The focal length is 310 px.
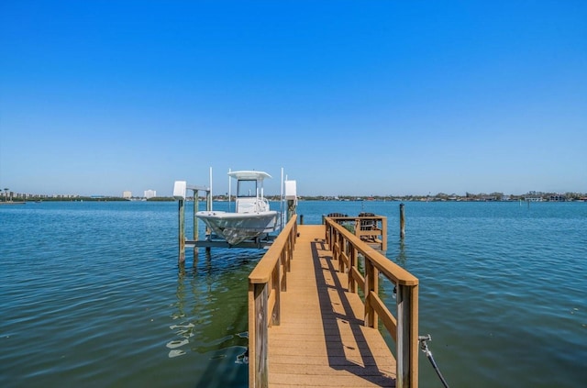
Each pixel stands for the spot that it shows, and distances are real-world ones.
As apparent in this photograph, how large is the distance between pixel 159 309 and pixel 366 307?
5456mm

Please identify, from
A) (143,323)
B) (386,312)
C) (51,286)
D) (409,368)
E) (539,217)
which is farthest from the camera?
(539,217)

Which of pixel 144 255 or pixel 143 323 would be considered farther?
pixel 144 255

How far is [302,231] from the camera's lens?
14758 millimetres

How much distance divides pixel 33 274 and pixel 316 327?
1111cm

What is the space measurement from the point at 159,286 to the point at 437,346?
303 inches

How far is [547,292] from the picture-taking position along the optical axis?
8445 mm

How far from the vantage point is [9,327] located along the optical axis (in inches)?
245

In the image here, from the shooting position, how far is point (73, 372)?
15.1 ft

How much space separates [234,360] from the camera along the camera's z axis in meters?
4.91

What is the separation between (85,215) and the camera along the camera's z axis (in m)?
48.3

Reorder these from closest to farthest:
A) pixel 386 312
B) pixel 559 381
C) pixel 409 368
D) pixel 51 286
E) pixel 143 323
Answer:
pixel 409 368, pixel 386 312, pixel 559 381, pixel 143 323, pixel 51 286

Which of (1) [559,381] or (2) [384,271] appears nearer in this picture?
(2) [384,271]

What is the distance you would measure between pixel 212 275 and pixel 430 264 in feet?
27.7

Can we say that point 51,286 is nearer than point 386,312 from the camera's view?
No

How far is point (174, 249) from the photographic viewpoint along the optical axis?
16.3 meters

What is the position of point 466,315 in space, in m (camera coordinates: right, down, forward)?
(3.81, 2.67, 6.84)

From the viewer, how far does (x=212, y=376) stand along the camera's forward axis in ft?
14.7

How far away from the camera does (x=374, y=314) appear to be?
159 inches

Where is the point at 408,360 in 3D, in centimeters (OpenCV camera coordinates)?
(95, 138, 257)

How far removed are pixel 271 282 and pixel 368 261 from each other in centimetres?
126

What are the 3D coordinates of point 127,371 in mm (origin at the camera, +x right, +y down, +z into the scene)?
(-2476, 2647, 4609)

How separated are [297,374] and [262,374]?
48 cm
